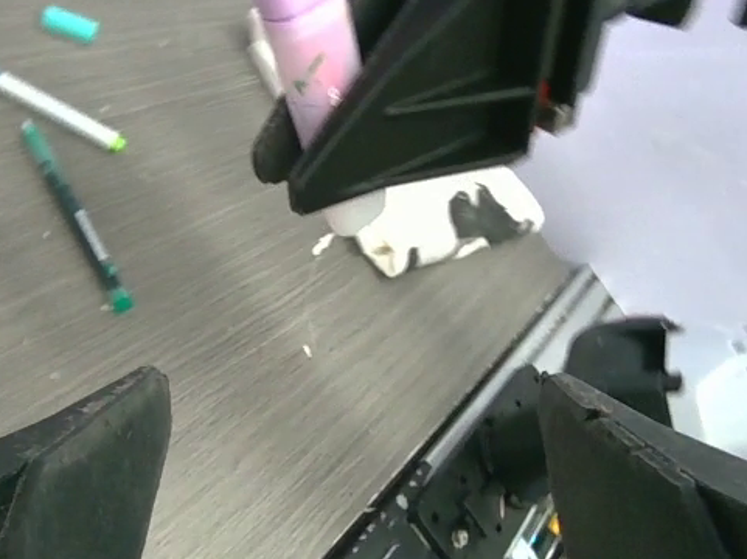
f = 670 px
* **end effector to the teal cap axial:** 12.4 inches
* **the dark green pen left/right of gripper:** Left
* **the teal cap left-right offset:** Left 7.1 inches
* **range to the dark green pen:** 14.1 inches
